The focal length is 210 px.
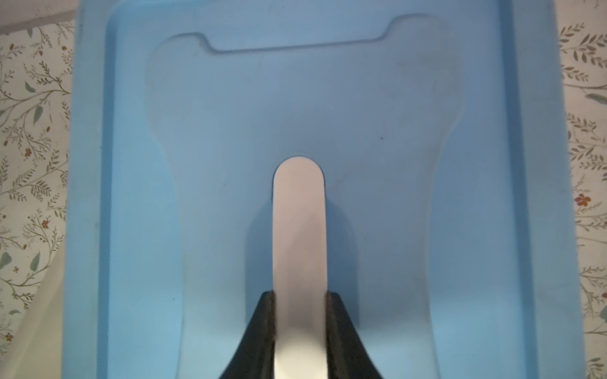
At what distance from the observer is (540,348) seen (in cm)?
8.9

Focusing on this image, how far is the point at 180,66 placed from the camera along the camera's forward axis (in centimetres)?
10.8

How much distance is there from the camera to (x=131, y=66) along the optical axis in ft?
0.36

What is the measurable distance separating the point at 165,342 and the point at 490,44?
19.9 cm

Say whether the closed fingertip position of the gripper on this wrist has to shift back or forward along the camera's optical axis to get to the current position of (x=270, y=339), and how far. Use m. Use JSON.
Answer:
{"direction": "back", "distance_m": 0.020}

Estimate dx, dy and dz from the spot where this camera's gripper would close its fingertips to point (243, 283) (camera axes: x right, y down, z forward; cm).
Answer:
(-2.6, -0.7, 0.5)

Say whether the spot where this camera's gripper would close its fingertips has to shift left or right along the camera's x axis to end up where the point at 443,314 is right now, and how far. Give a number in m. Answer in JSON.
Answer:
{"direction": "right", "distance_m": 0.062}

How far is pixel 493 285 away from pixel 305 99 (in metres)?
0.11

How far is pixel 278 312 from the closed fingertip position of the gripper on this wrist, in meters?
0.01

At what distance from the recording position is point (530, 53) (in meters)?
0.09

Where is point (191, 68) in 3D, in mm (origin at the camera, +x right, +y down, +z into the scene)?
(-55, -55, 107)

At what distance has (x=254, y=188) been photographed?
0.332 ft

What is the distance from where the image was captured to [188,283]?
10.1cm

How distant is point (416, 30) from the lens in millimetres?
99

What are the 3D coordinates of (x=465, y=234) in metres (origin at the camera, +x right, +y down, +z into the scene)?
(0.071, 0.020, 0.092)

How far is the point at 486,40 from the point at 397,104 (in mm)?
47

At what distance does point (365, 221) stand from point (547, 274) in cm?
7.6

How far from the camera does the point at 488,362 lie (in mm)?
92

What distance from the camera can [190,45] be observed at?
0.355 feet

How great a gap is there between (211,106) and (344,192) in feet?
0.25

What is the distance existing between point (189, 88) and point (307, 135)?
0.209ft

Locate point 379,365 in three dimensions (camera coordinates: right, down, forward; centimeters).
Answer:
(3.5, 7.6, 9.4)
